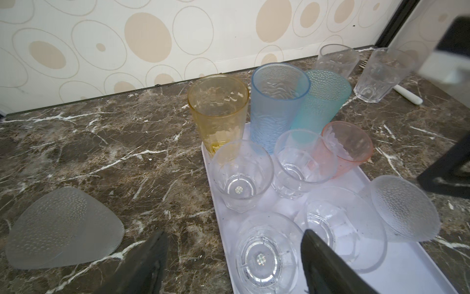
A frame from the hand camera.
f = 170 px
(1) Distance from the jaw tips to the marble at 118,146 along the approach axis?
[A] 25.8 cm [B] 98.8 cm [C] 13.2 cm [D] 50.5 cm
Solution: A
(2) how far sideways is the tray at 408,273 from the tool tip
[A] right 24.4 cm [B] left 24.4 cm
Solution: A
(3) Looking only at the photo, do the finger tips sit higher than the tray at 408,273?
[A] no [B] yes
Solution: B
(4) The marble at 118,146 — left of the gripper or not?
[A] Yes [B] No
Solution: A
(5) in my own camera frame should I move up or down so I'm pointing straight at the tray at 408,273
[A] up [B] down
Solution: B
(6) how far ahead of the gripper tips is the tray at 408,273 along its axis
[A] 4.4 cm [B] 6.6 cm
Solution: B
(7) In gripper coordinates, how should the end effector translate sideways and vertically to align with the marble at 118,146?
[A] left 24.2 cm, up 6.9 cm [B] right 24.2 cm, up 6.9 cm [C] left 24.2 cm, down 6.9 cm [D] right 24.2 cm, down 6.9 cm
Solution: C
